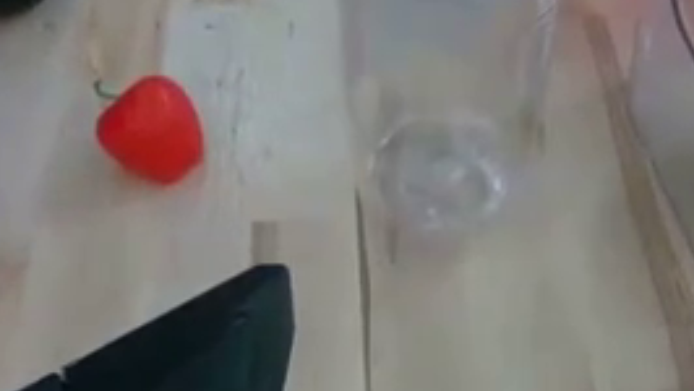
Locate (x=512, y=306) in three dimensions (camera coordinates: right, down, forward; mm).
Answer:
(68, 45, 340)

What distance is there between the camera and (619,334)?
33.0 cm

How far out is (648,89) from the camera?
0.394 m

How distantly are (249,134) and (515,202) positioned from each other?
12.3 cm

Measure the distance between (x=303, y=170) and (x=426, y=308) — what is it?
0.278 ft

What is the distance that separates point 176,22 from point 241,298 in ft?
1.172

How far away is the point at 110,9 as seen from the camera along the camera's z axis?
43.9 centimetres

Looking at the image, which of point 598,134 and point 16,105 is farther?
point 16,105

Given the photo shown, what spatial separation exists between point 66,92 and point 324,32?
12.1 cm

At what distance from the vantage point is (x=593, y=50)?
0.410 meters

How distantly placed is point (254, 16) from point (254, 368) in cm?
35.5

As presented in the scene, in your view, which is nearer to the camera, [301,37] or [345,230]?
[345,230]

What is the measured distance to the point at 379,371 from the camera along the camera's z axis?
33.0 centimetres

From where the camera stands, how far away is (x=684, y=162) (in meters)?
0.371

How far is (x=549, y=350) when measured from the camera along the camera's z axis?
1.078 feet

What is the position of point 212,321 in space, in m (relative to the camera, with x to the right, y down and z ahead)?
(-0.013, 0.013, 0.090)

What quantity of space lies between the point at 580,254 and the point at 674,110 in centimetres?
9.4

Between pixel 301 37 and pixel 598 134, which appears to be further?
pixel 301 37

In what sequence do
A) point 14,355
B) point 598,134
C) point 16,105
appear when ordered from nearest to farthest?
point 14,355 → point 598,134 → point 16,105

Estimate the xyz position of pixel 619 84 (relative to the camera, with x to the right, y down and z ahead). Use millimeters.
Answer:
(133, -54, 398)

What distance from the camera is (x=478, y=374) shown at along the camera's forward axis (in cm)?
32.6

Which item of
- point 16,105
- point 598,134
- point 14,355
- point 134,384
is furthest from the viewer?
point 16,105

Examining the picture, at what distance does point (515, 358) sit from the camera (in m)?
0.328
